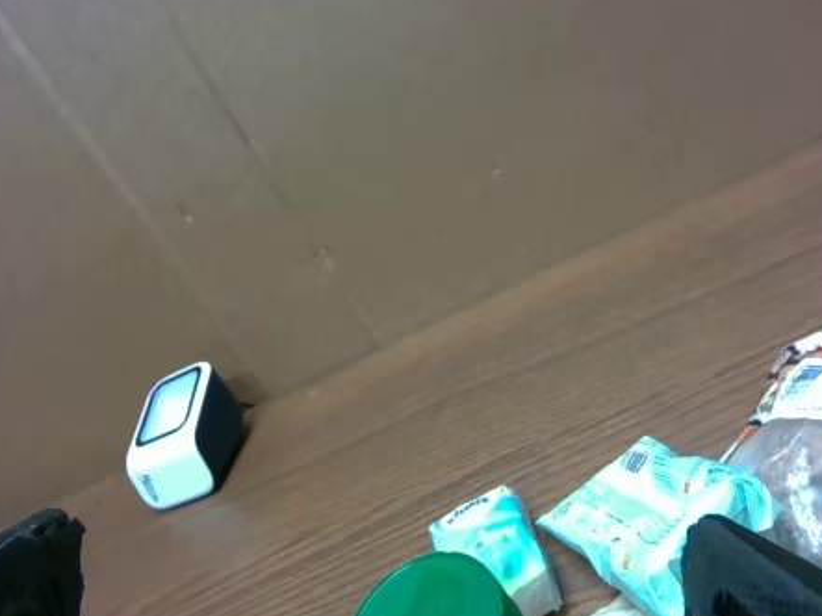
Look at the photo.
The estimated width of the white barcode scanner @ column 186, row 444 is 12cm.
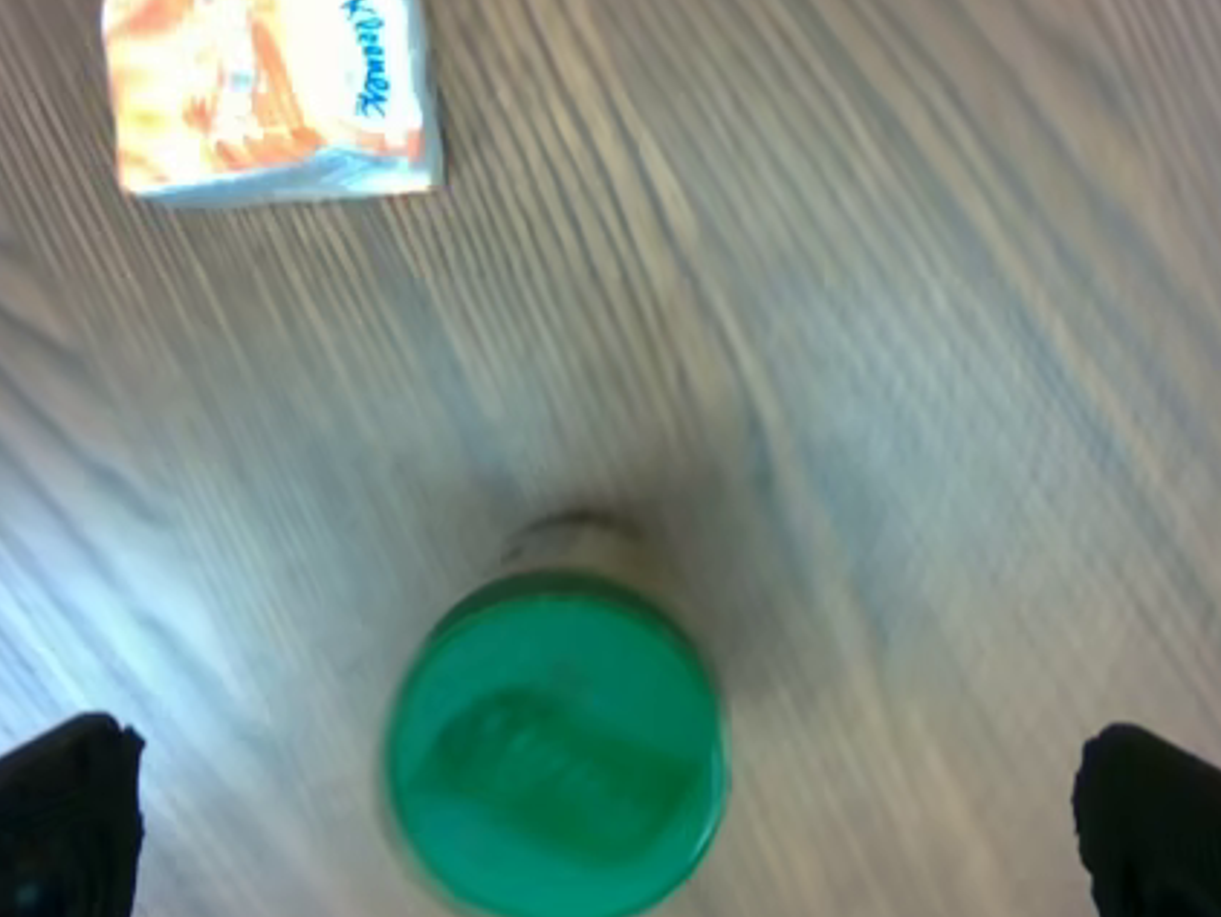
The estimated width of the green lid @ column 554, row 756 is 6cm.
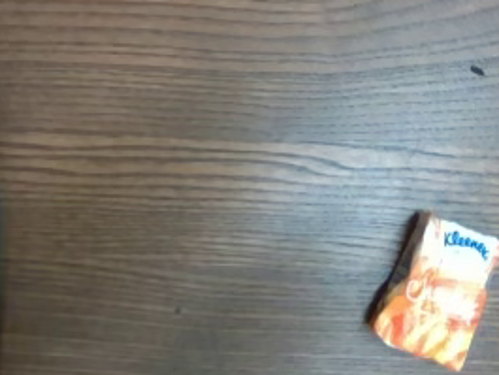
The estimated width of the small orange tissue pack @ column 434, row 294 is 5cm.
